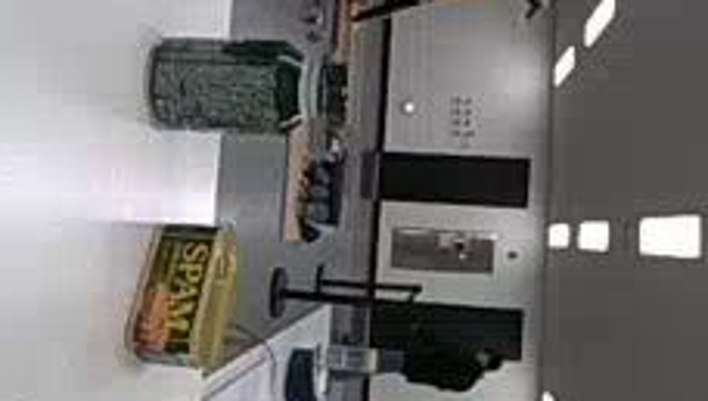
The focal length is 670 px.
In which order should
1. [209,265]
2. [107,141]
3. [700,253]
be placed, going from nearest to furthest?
[107,141] < [209,265] < [700,253]

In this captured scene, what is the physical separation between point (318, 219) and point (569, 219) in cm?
319.1

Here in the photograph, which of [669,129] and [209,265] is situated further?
[669,129]

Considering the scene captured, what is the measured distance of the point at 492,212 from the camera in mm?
7561

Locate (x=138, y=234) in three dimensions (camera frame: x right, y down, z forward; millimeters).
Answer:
(-143, 22, 447)

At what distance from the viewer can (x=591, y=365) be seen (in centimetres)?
609.9

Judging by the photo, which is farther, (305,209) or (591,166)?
(591,166)

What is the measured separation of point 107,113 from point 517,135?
7.21 metres

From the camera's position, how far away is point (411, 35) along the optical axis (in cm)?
734.5

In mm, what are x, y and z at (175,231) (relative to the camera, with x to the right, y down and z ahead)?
(-125, 21, 473)

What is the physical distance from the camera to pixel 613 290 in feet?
18.36

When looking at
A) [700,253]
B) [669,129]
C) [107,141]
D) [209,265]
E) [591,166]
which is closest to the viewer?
[107,141]

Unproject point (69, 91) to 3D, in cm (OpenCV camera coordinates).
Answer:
(-14.9, -5.7, 34.7)

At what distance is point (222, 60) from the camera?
43.4 cm

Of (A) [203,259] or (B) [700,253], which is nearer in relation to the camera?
(A) [203,259]

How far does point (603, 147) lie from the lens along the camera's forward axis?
5.97 metres

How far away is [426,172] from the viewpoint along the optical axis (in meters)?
7.48

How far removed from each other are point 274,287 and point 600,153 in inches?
132.02

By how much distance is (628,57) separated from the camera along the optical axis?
5393 millimetres

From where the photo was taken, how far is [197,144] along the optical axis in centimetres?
54.7

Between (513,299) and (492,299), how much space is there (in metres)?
0.24

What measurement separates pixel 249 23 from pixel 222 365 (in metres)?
2.38

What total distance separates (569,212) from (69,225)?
275.57 inches
